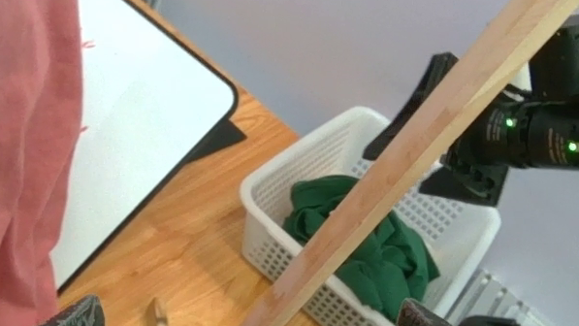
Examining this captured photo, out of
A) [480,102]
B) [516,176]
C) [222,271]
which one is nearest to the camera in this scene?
[480,102]

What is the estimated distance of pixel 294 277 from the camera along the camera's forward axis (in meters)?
0.407

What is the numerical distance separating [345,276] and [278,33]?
48.1cm

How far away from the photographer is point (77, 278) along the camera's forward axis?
25.15 inches

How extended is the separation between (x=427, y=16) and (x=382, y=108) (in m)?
0.149

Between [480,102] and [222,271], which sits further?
[222,271]

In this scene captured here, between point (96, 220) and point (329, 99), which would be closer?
point (96, 220)

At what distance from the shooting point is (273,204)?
0.796 meters

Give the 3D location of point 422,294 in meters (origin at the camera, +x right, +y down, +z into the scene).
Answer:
(0.160, 0.160, 0.760)

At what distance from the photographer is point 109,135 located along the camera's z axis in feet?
2.062

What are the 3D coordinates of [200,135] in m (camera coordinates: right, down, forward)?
(-0.090, -0.027, 0.635)

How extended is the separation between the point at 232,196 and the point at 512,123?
404mm

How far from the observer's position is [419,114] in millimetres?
331

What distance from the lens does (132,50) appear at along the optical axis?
0.662 m

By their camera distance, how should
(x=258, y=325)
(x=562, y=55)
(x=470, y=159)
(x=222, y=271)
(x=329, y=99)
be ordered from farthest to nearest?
(x=329, y=99)
(x=222, y=271)
(x=470, y=159)
(x=562, y=55)
(x=258, y=325)

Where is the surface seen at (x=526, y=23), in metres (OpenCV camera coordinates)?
(0.101, -0.059, 0.285)

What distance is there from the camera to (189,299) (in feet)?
2.255

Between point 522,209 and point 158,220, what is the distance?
0.517 m

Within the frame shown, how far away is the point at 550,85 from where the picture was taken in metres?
0.510

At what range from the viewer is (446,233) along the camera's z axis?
0.915 meters

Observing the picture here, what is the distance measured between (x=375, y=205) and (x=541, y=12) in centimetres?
12.5

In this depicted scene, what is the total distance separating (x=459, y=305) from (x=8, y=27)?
2.490 ft

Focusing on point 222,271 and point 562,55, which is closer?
point 562,55
